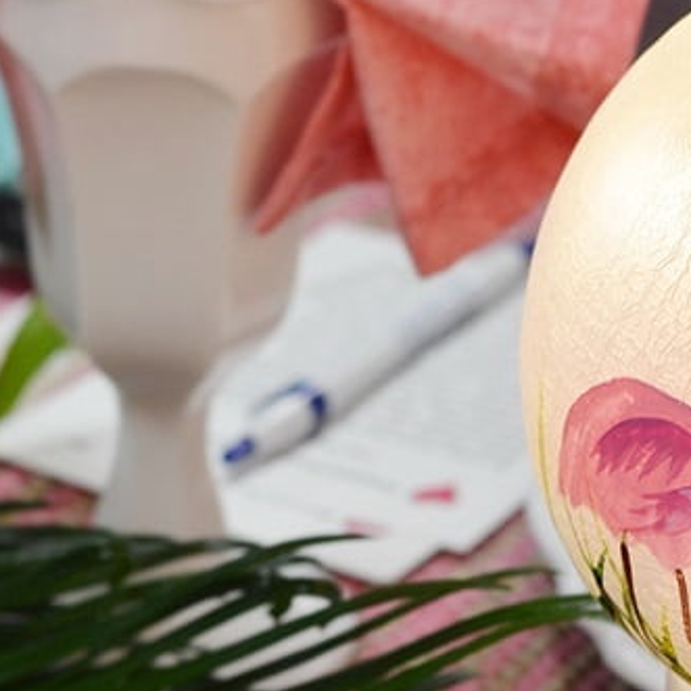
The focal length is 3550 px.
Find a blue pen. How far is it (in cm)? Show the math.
Location: (378, 355)
Edge pixels: (226, 466), (529, 243)
Apparent size = √((529 - 226)² + (466 - 243)²) = 376 px
Physical size ≈ 12.0 cm
Distance from the camera = focal length × physical size / apparent size = 3550 × 12.0 / 376 = 113.3 cm
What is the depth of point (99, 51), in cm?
84.3
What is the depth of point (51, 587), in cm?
88.4
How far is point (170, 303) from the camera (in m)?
0.894
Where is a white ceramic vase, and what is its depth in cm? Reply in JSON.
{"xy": [155, 186], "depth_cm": 87.0}
